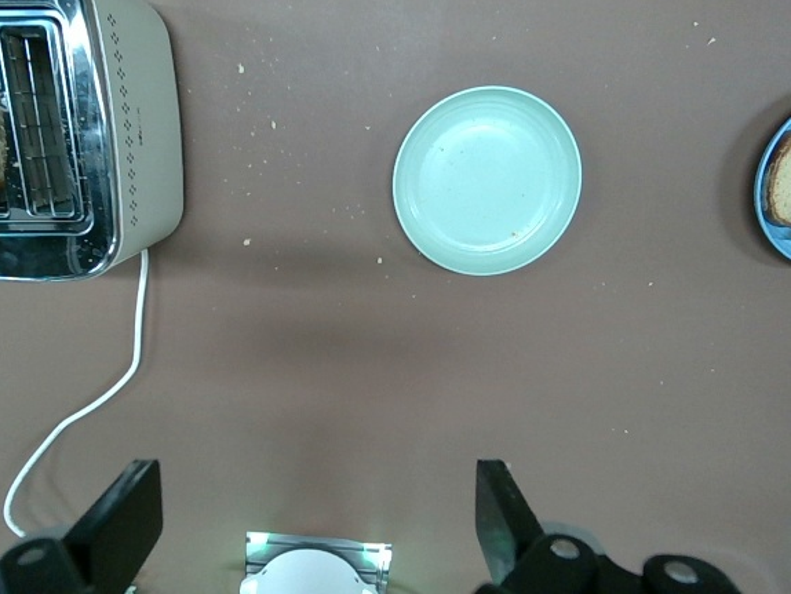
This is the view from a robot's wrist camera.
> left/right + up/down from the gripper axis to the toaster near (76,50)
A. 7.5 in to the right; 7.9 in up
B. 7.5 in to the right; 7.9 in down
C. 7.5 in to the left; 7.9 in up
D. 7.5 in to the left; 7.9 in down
C
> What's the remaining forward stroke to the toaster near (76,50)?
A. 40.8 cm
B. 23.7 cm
B
